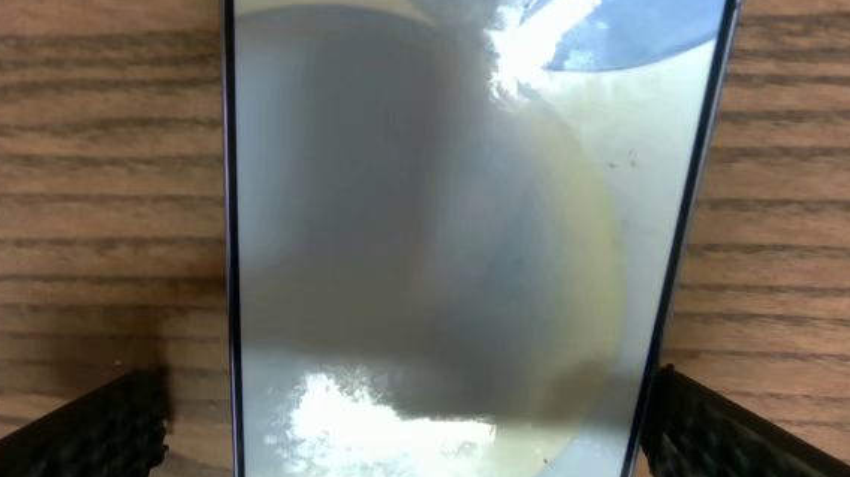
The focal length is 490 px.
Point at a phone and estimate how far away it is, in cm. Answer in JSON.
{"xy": [472, 96], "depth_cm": 7.2}
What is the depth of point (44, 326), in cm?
9.3
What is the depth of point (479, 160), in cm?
7.4
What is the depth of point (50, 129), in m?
0.084
